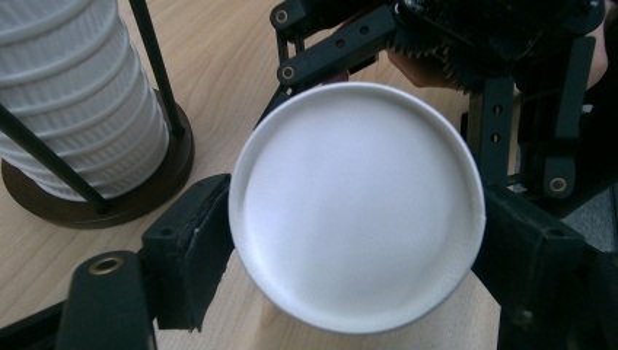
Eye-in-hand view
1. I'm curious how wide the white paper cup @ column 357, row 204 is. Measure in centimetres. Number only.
6.1
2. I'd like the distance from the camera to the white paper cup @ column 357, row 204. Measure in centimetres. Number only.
7.8
